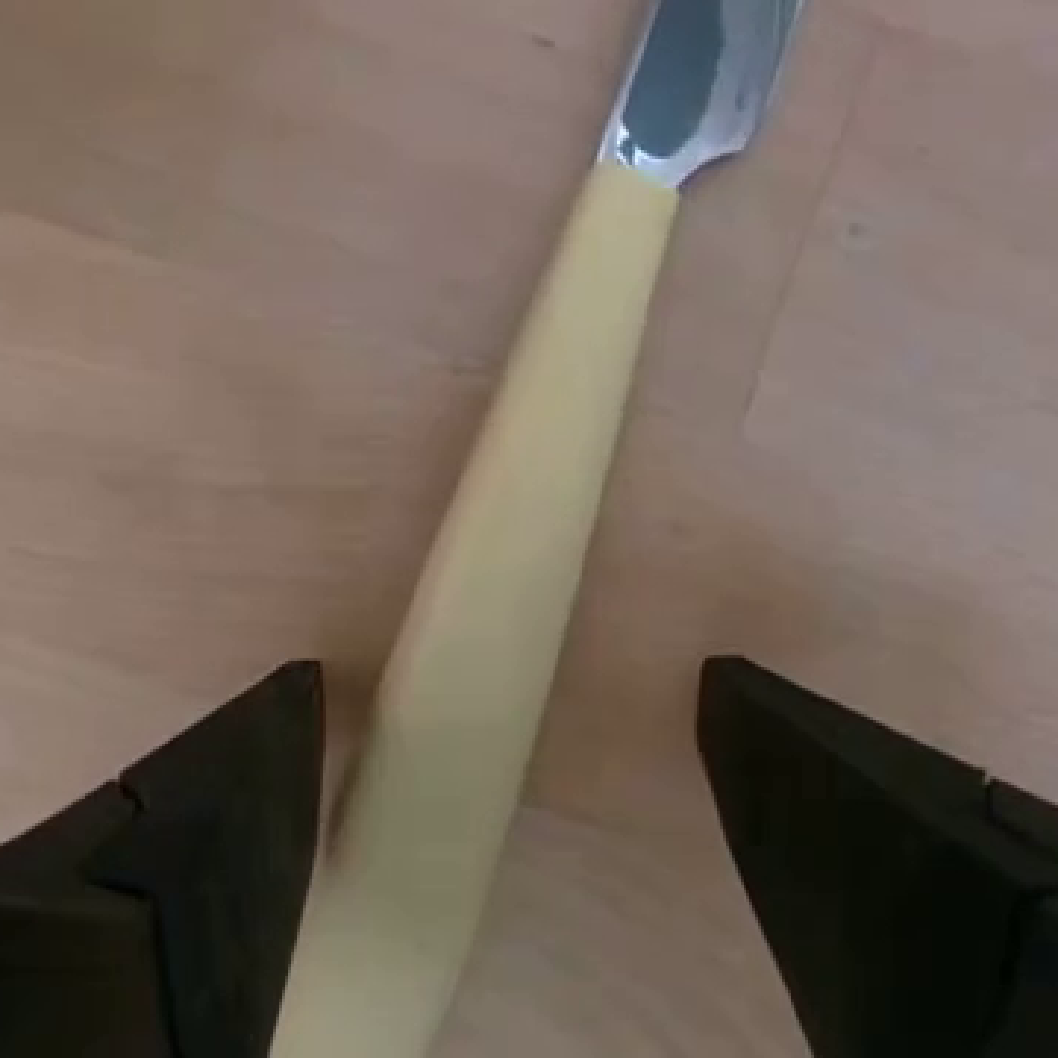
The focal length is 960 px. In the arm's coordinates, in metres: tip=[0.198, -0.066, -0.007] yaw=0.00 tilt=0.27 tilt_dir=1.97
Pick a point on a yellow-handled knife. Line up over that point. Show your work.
Yellow-handled knife: pixel (492, 648)
Going straight down, the gripper lands at: (510, 699)
Offset right in the image ≈ -0.002 m
Offset up in the image ≈ 0.007 m
Image right, in the arm's axes = (cos(yaw), sin(yaw)) = (cos(0.00), sin(0.00)) = (1.000, 0.000)
Image up, in the arm's axes = (-sin(yaw), cos(yaw)) = (0.000, 1.000)
Move = offset right · image right + offset up · image up = -0.002 · (1.000, 0.000) + 0.007 · (0.000, 1.000) = (-0.002, 0.007) m
New position = tip + move = (0.198, -0.066) + (-0.002, 0.007) = (0.196, -0.059) m
Length of the move = √((-0.002)² + 0.007²) = 0.007 m
Already lined up (within 0.02 m)? 0.007 < 0.02, so yes
